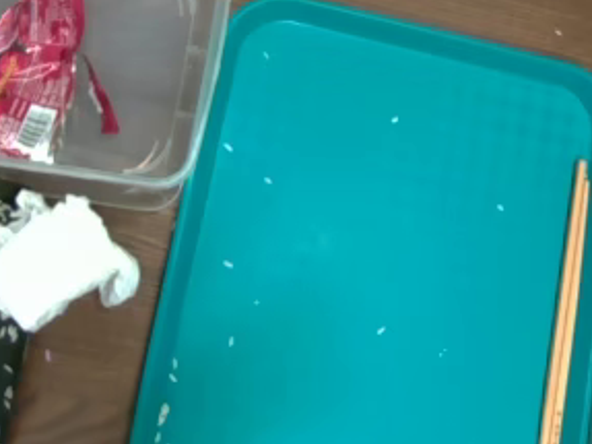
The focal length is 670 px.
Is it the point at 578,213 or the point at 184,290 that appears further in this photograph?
the point at 578,213

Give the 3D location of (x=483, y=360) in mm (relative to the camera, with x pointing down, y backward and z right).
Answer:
(96, -473, 132)

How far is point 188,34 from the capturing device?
1.514 feet

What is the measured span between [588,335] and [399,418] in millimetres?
148

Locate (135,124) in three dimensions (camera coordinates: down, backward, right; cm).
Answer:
(-6.6, -45.2, -10.9)

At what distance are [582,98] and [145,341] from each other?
363 millimetres

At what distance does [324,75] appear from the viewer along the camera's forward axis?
1.554ft

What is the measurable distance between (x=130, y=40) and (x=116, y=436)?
26.4 cm

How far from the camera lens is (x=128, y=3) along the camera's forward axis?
457 mm

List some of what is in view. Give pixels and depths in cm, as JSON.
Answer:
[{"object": "wrapper", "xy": [21, 69], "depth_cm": 42.0}, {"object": "napkin", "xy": [62, 257], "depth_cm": 38.3}, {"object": "teal tray", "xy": [362, 234], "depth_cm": 46.8}]

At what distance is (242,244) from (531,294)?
8.26 inches

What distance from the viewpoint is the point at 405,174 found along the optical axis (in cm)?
47.5

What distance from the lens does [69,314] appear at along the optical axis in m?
0.440

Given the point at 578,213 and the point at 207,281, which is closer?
the point at 207,281

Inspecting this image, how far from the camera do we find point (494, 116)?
489 millimetres

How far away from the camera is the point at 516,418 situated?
0.473 m

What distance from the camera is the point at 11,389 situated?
0.425 meters

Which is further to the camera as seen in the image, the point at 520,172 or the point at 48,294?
the point at 520,172
